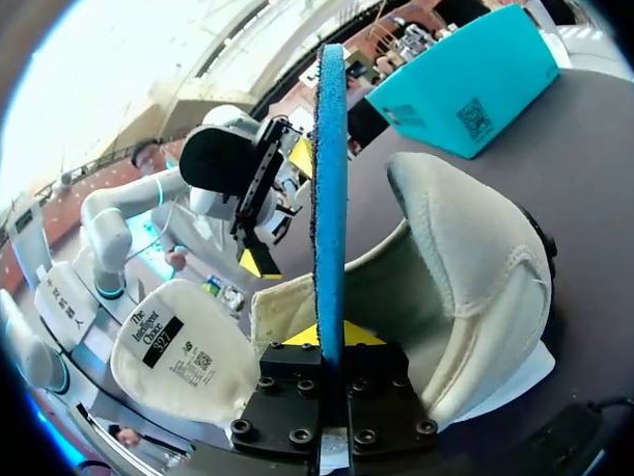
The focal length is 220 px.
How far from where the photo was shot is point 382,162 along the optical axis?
18.95 inches

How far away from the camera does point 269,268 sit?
0.593 ft

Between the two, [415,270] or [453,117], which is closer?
[415,270]

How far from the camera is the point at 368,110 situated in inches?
55.69

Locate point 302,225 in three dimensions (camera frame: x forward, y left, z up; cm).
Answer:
(70.1, 4.7, 4.2)

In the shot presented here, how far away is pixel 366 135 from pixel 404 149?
129.4cm

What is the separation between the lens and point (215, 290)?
196.4 cm

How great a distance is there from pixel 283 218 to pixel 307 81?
6051 millimetres

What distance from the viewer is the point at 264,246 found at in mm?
205

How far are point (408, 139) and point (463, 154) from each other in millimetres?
258

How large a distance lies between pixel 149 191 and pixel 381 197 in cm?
57.8

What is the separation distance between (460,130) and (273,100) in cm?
750.9

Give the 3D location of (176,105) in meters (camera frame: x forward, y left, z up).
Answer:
(4.006, 3.696, 3.392)

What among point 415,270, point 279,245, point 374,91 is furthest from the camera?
point 279,245

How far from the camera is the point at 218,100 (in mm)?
5150

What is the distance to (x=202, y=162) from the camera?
7.39 inches

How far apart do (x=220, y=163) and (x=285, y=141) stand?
3.07 inches

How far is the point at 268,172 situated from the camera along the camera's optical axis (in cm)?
21.3

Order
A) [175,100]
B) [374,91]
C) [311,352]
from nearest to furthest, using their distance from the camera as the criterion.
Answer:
1. [311,352]
2. [374,91]
3. [175,100]

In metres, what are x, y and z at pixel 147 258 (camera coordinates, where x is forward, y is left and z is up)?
(1.592, 1.594, -0.177)

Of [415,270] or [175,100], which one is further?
[175,100]

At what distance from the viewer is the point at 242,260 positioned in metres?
0.192

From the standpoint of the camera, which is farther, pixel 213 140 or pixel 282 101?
pixel 282 101
